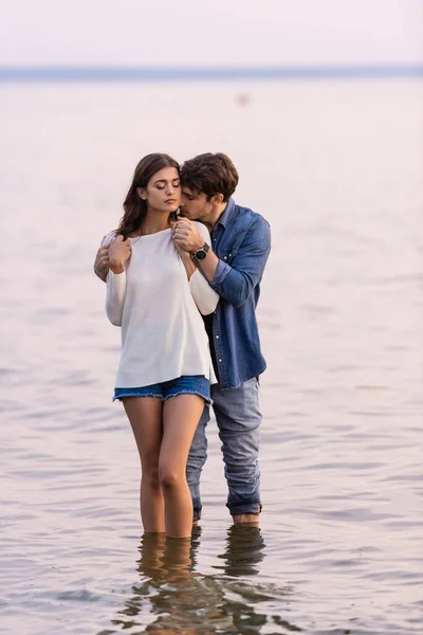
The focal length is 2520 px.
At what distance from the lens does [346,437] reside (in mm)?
16552

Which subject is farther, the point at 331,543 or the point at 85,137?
the point at 85,137

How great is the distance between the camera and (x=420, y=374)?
19.9 meters

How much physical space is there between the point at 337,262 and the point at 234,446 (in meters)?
20.1

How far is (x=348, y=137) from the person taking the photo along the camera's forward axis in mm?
78984

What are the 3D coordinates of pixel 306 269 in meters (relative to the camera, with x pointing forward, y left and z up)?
(30.95, -1.16, 0.59)

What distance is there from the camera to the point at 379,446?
52.5 ft

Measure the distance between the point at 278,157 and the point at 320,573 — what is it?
173 feet

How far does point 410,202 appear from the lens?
46298 millimetres

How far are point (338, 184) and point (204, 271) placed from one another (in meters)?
41.7

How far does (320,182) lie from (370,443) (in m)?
37.8

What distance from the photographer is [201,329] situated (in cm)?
1137

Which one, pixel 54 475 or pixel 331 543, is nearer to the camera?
pixel 331 543

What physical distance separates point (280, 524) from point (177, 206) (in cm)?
249

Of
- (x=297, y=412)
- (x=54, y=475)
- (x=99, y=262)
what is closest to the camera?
(x=99, y=262)

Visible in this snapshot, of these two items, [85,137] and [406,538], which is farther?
[85,137]

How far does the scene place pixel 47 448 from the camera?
53.3 feet

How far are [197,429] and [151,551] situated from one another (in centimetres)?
64

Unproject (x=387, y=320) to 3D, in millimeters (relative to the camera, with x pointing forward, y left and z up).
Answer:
(24313, -1697, -25)

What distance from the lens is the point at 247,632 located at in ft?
33.2

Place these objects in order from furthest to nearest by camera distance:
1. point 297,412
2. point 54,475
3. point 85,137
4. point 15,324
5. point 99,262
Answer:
point 85,137, point 15,324, point 297,412, point 54,475, point 99,262

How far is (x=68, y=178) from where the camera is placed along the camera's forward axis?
5606 centimetres

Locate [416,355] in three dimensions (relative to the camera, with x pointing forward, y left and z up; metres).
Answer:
(21.21, -1.72, -0.32)
